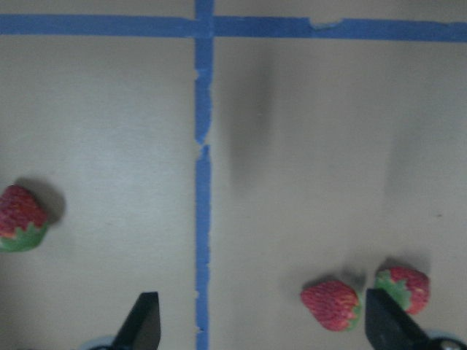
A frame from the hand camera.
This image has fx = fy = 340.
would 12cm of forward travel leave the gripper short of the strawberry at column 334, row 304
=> No.
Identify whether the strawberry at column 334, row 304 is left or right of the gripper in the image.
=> right
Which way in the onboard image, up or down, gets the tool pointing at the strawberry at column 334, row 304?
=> down
